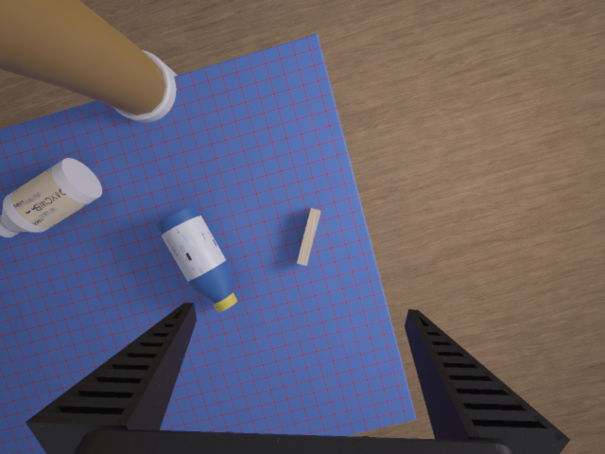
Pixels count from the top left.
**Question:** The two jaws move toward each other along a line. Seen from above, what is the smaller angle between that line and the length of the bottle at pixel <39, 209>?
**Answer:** 32°

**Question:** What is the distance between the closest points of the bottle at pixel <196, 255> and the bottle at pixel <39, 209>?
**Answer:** 90 mm

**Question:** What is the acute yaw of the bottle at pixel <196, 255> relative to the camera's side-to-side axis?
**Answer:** 62°

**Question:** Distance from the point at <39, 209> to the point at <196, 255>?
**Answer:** 207 mm

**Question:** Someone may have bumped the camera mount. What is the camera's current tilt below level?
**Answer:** 84°

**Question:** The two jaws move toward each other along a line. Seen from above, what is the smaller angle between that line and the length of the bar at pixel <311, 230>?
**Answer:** 78°

